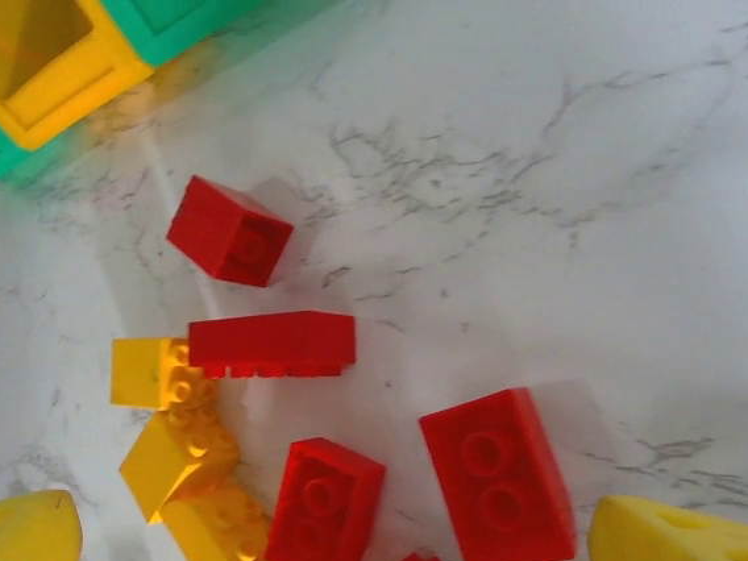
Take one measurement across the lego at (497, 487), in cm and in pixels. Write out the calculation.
Actual size ≈ 3.5 cm
Edge pixels: (446, 504), (558, 468)
Size in the image = √((558 − 446)² + (504 − 468)²) = 118 px
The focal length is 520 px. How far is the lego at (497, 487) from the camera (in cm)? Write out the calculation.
Distance = focal length × actual size ÷ size in the image = 520 × 3.5 ÷ 118 = 15.4 cm
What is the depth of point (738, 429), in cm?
13.7
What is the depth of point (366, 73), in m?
0.212
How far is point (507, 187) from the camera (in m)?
0.177
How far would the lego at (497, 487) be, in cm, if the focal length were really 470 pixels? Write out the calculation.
Distance = focal length × actual size ÷ size in the image = 470 × 3.5 ÷ 118 = 13.9 cm
